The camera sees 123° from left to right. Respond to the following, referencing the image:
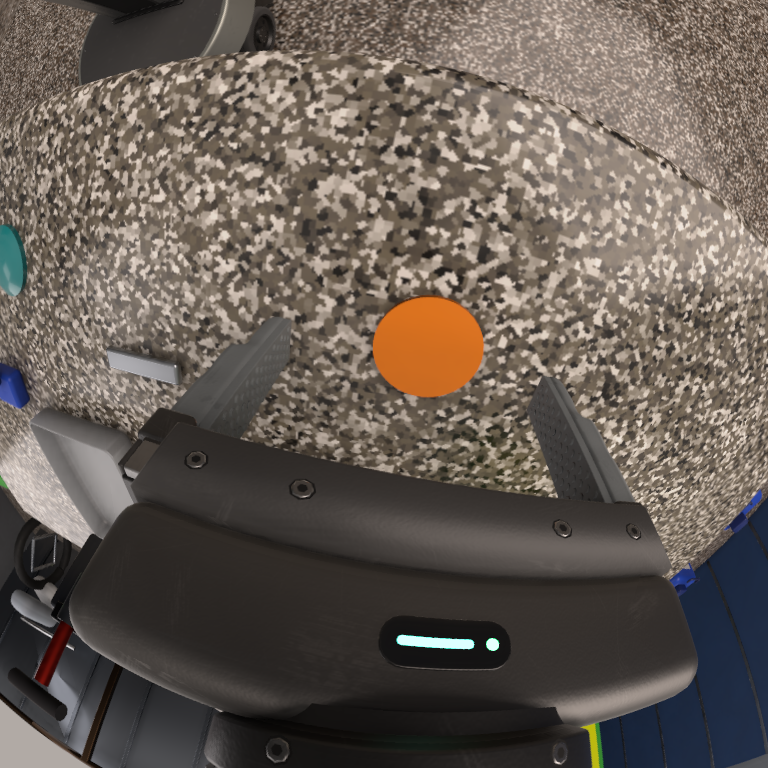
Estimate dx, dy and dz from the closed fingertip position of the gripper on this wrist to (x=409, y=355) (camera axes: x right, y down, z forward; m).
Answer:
(0.000, -0.008, 0.040)

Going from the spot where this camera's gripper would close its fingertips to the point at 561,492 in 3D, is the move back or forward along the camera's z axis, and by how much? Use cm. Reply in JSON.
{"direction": "back", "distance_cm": 4.1}

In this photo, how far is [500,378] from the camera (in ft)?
0.654

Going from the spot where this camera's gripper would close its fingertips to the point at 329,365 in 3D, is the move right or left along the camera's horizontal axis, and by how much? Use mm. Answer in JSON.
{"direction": "left", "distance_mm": 46}

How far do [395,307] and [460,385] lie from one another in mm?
59

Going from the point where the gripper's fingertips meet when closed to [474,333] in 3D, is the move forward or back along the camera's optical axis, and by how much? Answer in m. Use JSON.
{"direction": "forward", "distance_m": 0.030}

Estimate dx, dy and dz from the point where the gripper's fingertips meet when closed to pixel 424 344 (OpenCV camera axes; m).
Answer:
(0.007, -0.013, 0.036)

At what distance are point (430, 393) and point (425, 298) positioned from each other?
0.057 m

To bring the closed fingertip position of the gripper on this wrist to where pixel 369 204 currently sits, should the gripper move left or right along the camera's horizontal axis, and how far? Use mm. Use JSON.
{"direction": "left", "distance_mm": 21}

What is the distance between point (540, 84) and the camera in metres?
0.630

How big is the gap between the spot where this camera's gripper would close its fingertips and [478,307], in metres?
0.054

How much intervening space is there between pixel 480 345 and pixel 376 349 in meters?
0.056

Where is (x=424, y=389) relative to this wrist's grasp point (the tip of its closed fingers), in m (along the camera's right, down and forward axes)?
(0.009, 0.011, 0.051)

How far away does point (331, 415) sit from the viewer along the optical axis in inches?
8.81

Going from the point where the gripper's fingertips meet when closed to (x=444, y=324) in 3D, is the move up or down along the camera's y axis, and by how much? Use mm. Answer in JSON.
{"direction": "up", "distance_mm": 23}

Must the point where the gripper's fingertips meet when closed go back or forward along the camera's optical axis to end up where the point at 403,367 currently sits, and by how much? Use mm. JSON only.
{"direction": "forward", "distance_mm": 45}

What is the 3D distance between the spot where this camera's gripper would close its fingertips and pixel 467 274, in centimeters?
5.7

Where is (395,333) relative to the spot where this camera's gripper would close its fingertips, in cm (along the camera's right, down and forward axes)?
(-0.8, -1.9, 3.4)

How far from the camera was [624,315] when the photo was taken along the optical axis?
0.170 meters

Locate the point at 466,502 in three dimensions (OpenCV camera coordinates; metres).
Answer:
(0.015, 0.022, 0.063)
